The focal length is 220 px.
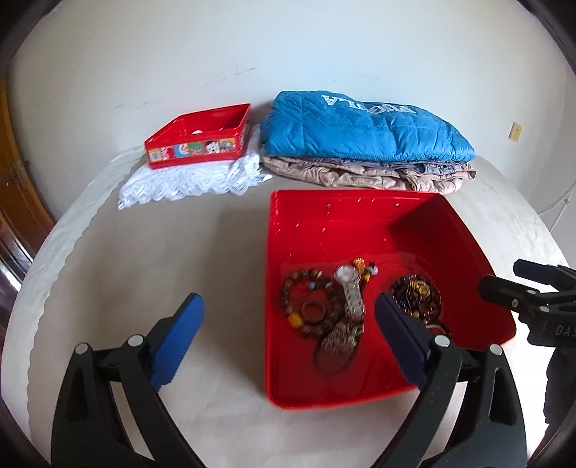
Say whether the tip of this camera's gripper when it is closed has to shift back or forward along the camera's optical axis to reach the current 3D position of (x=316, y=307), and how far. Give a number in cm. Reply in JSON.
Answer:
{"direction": "forward", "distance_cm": 9.2}

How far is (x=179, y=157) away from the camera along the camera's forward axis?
1.337 ft

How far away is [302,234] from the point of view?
0.302m

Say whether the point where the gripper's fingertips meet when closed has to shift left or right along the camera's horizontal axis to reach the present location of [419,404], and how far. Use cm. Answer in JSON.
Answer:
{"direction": "right", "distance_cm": 3.6}

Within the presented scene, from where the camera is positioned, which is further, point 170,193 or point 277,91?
point 277,91

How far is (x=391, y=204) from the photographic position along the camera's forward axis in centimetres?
28.3

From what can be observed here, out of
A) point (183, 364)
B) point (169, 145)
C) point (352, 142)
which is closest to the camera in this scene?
point (183, 364)

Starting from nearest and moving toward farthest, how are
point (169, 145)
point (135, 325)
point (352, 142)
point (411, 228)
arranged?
point (135, 325), point (411, 228), point (352, 142), point (169, 145)

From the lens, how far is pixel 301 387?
0.552ft

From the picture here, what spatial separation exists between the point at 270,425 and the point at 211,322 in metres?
0.124

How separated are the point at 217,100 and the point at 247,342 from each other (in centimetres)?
62.3

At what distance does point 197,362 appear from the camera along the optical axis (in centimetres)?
18.1

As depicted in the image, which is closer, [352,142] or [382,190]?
[382,190]

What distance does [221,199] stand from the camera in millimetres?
361

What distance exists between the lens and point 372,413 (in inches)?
5.69

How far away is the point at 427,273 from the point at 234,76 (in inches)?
25.32

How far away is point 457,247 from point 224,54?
68.1 cm

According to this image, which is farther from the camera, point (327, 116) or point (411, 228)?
point (327, 116)

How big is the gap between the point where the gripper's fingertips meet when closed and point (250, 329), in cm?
10.7

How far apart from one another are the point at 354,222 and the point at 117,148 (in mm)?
837

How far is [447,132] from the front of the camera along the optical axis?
365 mm

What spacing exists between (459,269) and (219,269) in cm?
31.2

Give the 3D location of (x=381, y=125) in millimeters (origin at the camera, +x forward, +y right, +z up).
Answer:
(361, 176, 215)

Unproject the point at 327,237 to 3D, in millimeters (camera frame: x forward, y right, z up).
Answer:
(299, 52, -1)

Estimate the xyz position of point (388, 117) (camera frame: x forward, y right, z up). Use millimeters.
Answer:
(370, 203, 244)

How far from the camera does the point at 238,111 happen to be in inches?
21.54

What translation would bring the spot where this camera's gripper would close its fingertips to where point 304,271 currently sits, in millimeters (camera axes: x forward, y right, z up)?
(118, 17, -4)
